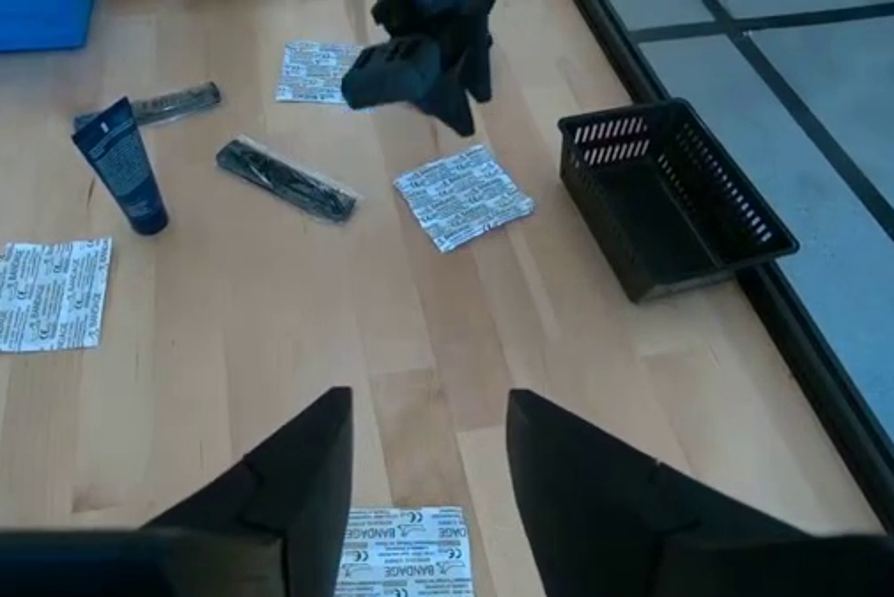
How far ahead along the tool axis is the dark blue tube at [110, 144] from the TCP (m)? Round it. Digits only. 0.29
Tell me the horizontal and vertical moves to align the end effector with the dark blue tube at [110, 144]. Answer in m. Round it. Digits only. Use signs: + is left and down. (+0.19, -0.03)
